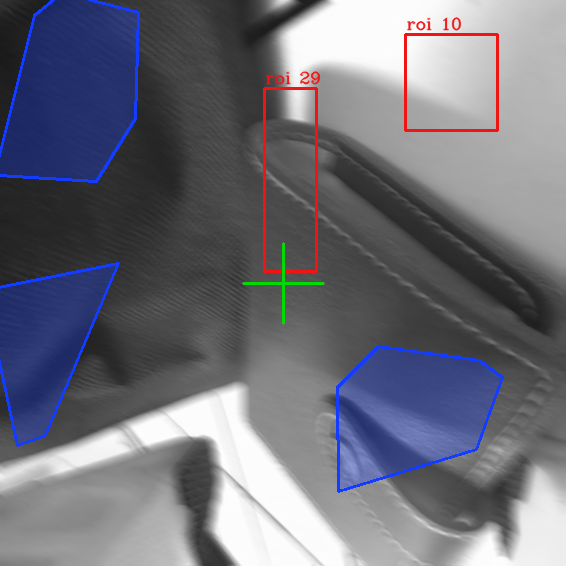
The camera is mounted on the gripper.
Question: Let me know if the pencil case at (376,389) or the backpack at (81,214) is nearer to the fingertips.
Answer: the pencil case

